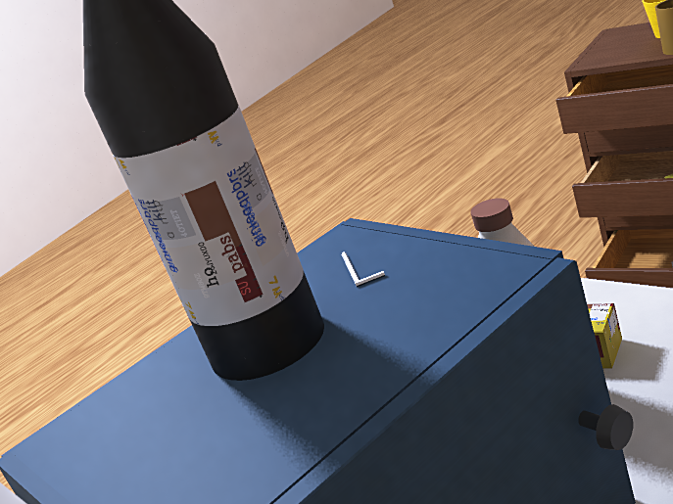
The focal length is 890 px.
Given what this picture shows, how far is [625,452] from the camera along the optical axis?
0.66 metres

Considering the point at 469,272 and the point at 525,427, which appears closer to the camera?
the point at 525,427

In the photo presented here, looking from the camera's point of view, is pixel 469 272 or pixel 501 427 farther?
pixel 469 272

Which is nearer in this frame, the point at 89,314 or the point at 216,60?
the point at 216,60

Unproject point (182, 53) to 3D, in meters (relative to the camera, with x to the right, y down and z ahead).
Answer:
(-0.080, -0.103, 0.462)

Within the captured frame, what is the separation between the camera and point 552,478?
0.55 metres

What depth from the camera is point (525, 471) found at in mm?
527

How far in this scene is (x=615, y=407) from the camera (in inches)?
21.20

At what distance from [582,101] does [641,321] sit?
3.553 feet

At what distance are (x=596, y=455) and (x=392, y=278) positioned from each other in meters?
0.17

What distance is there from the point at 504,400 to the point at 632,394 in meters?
0.26

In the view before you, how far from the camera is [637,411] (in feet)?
2.28

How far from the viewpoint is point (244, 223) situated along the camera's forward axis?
496mm

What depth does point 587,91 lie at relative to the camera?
1932 mm

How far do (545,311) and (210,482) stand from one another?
214 millimetres

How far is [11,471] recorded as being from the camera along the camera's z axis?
529 mm

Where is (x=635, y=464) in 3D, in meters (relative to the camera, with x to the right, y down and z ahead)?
(0.218, 0.155, 0.647)
